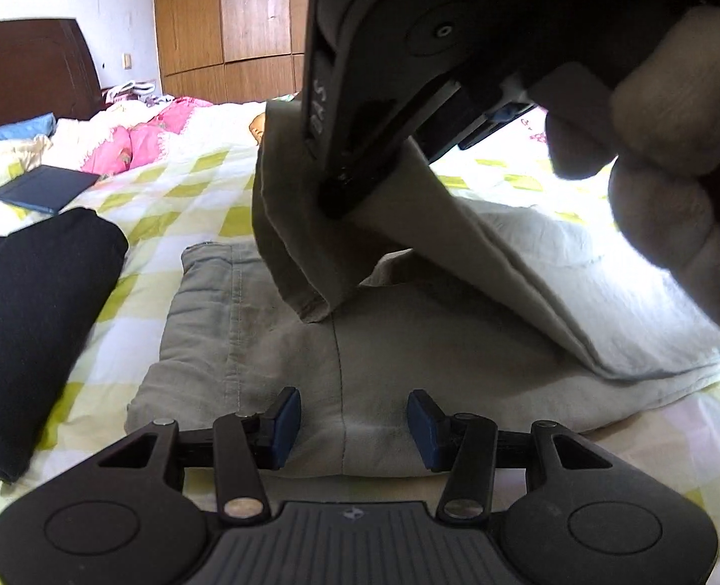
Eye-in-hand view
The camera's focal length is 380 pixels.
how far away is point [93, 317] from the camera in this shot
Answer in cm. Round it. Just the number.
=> 23
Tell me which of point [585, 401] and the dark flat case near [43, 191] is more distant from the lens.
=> dark flat case near [43, 191]
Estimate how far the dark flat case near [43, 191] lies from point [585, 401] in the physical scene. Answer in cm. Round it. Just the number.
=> 75
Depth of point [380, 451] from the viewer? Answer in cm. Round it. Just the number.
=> 13
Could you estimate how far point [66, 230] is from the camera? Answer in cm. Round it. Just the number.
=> 25
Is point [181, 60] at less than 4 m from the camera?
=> yes
